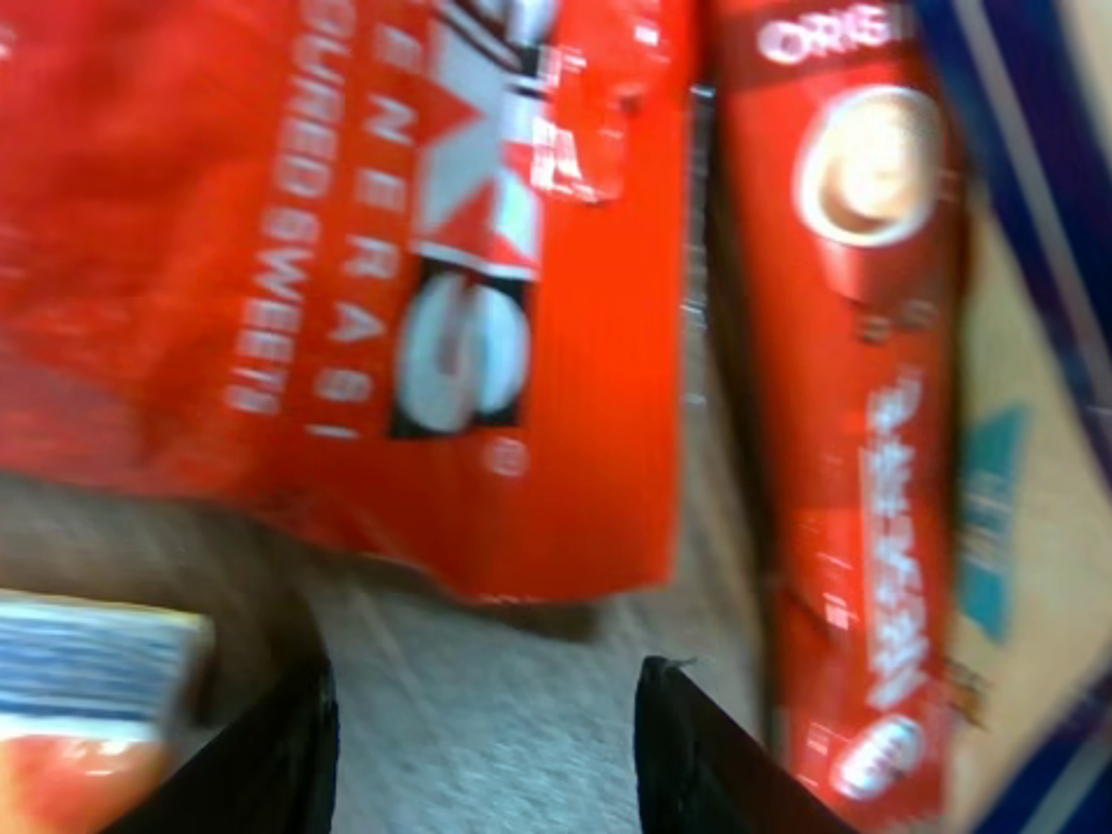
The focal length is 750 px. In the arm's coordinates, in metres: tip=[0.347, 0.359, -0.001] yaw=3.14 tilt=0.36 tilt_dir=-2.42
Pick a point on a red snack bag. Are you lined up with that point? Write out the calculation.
Red snack bag: pixel (872, 506)
Spot straight below the gripper: (468, 659)
Offset right in the image ≈ 0.048 m
Offset up in the image ≈ 0.023 m
Image right, in the arm's axes = (cos(yaw), sin(yaw)) = (cos(3.14), sin(3.14)) = (-1.000, 0.002)
Image up, in the arm's axes = (-sin(yaw), cos(yaw)) = (-0.002, -1.000)
Move = offset right · image right + offset up · image up = 0.048 · (-1.000, 0.002) + 0.023 · (-0.002, -1.000) = (-0.048, -0.023) m
Goal = tip + move = (0.347, 0.359) + (-0.048, -0.023) = (0.299, 0.336) m
Length of the move = √((-0.048)² + (-0.023)²) = 0.053 m
Lined up (within 0.02 m)? 0.053 ≥ 0.02, so no
